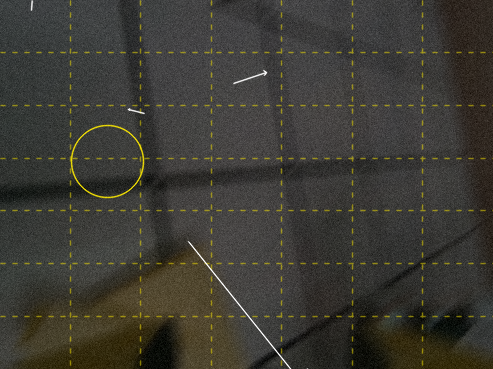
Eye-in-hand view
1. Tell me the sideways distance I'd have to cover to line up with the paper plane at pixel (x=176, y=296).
left 3.6 cm
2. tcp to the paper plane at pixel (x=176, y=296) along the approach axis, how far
around 6.0 cm
